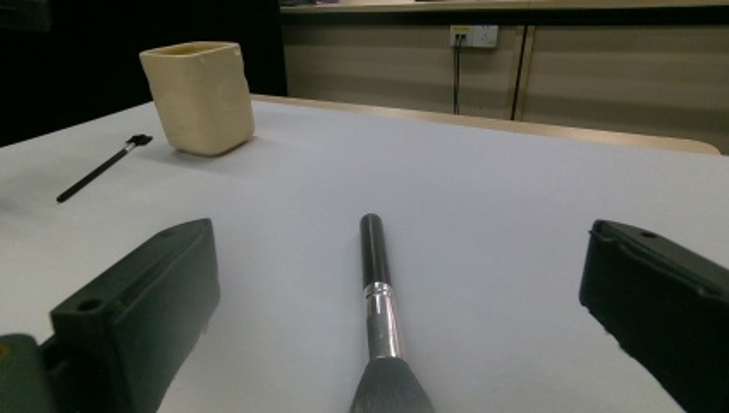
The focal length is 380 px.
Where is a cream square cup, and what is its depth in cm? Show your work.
Pixel: (193, 71)
Edge pixels: (157, 107), (248, 88)
Apparent size = sqrt((248 - 157)**2 + (107 - 88)**2) = 93 px
True size ~ 9.7 cm
Distance from the camera = focal length * true size / apparent size = 380 * 9.7 / 93 = 39.6 cm
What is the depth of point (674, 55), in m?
1.168
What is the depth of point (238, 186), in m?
0.351
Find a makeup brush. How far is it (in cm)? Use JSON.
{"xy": [391, 393], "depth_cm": 14.6}
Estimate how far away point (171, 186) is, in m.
0.358
